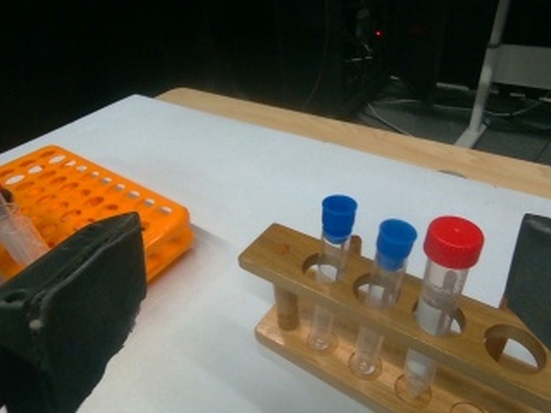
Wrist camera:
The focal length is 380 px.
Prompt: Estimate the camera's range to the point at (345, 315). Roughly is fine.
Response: 18cm

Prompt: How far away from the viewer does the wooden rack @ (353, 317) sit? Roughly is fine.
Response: 18cm

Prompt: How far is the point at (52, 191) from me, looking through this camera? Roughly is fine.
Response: 36cm

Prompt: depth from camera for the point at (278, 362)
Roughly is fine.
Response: 25cm

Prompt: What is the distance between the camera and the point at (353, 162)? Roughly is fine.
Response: 43cm

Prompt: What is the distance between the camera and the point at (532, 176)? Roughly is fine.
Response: 41cm

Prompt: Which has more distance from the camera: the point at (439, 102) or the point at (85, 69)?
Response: The point at (439, 102)

